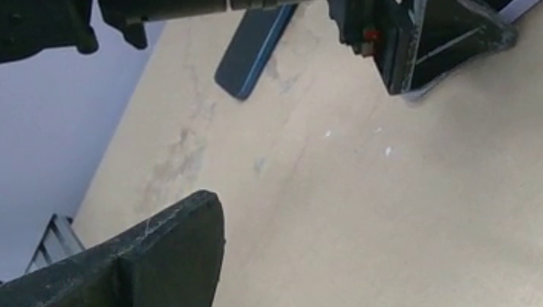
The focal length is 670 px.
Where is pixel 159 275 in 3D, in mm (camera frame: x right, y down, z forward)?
(-18, 21, 120)

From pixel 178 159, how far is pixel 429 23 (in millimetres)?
398

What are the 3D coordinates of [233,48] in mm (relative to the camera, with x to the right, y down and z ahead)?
(-33, -100, 651)

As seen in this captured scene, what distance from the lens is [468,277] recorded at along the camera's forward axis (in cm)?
34.3

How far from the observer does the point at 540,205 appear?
31.9 centimetres

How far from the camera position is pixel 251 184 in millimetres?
556

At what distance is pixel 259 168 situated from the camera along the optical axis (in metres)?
0.55

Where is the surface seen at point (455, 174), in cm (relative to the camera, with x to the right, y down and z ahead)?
(10.6, 1.3, 37.5)

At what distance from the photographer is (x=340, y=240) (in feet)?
1.45

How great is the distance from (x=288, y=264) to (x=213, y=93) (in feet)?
0.79

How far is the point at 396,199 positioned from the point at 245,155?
0.20m

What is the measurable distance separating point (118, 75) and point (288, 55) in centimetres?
34.5

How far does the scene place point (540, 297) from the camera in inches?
11.93

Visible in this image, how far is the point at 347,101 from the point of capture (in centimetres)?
48.5

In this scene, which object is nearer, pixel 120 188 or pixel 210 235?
pixel 210 235

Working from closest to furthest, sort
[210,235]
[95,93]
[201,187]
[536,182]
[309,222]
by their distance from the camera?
[210,235] → [536,182] → [309,222] → [201,187] → [95,93]

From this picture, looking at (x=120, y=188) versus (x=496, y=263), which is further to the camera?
(x=120, y=188)

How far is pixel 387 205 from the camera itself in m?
0.41

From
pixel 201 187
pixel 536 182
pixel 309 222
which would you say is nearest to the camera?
pixel 536 182

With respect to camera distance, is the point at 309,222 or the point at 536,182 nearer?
the point at 536,182

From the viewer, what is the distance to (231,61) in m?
0.65

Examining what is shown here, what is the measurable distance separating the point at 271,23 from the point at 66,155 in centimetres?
37.7

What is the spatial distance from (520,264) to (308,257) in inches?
6.92
